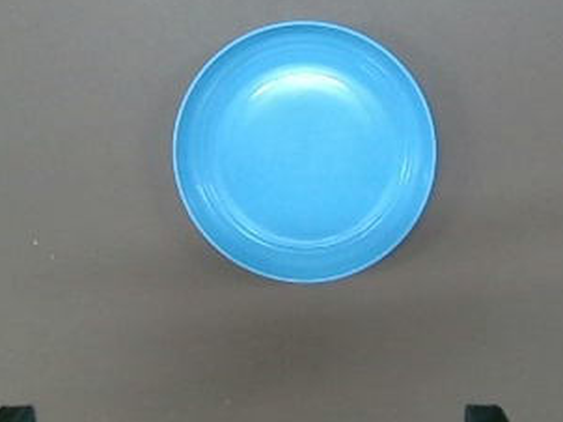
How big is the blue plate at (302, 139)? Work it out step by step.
True span ≈ 19.6 cm
Edge pixels: (174, 152), (435, 152)
Span in the image = 435 − 174 = 261 px
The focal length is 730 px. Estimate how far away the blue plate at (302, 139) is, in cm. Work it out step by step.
Distance from the camera = focal length × true span / span in the image = 730 × 19.6 / 261 = 54.8 cm
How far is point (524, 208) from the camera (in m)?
0.565
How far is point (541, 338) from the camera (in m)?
0.575
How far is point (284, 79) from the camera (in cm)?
55.4
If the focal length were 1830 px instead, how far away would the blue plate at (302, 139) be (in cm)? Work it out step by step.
Distance from the camera = focal length × true span / span in the image = 1830 × 19.6 / 261 = 137.4 cm
